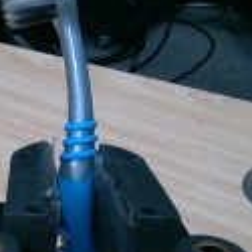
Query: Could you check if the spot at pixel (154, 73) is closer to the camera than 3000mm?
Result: yes
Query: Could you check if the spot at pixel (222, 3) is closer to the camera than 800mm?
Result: no
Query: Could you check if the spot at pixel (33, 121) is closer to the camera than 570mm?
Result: yes
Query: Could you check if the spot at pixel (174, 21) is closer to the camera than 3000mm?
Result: yes
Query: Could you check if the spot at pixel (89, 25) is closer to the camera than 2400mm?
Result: yes
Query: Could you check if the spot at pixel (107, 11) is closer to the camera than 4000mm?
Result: yes
